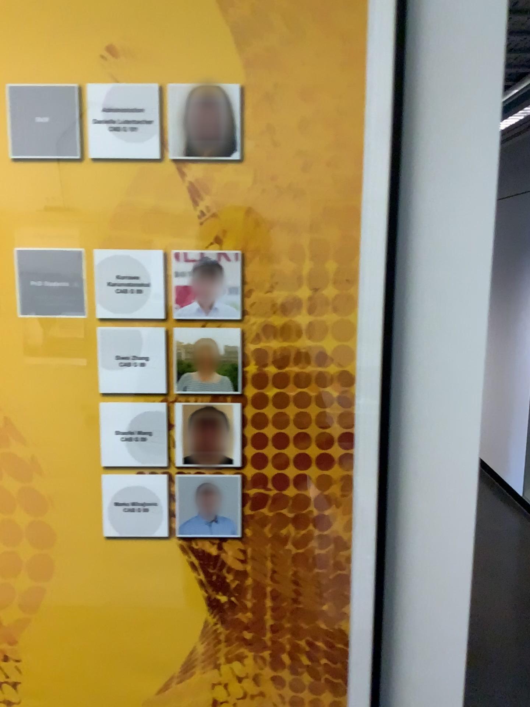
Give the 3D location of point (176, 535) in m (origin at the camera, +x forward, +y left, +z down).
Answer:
(0.69, 0.10, 0.22)

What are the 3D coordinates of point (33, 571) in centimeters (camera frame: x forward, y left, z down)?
(70, 28, 27)

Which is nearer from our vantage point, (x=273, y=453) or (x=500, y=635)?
(x=273, y=453)

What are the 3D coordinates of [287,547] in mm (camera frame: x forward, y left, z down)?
(687, -27, 236)

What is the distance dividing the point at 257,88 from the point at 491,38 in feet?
0.85

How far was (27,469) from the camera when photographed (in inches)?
26.7

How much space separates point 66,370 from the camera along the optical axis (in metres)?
0.66

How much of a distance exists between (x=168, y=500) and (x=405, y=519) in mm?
285

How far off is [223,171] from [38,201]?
0.67 ft

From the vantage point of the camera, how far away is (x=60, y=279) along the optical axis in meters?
0.65

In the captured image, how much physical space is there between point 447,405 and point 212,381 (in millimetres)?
274

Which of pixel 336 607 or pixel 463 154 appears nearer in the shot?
pixel 463 154

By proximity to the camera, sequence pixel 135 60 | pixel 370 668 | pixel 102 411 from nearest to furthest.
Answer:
pixel 135 60 → pixel 102 411 → pixel 370 668

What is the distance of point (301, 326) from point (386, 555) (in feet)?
0.99

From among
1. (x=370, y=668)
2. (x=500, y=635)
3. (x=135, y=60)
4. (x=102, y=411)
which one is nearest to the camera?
(x=135, y=60)

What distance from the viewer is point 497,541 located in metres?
3.42

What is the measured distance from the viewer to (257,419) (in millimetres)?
667

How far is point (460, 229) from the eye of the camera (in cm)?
65

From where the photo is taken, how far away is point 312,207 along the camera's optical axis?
0.63m

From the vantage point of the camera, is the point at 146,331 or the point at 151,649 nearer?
the point at 146,331

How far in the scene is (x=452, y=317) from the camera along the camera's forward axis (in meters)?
0.67

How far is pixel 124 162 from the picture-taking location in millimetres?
626

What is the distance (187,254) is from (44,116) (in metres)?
0.21
